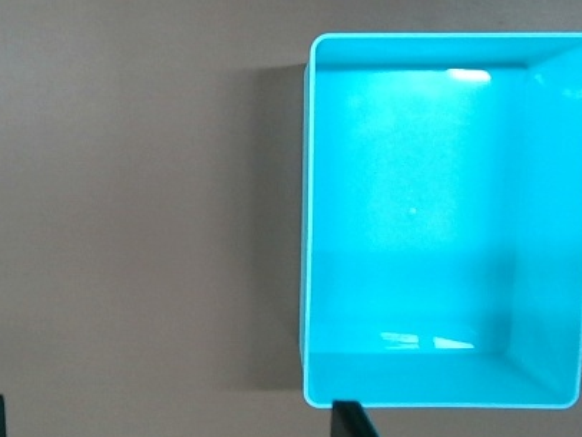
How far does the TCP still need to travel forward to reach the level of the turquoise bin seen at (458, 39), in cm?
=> Roughly 29.3 cm ahead of the tips.
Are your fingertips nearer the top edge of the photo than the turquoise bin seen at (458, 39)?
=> No.
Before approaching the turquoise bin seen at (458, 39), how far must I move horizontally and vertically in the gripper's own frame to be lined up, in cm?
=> Shift 21.1 cm to the right and 16.0 cm up.
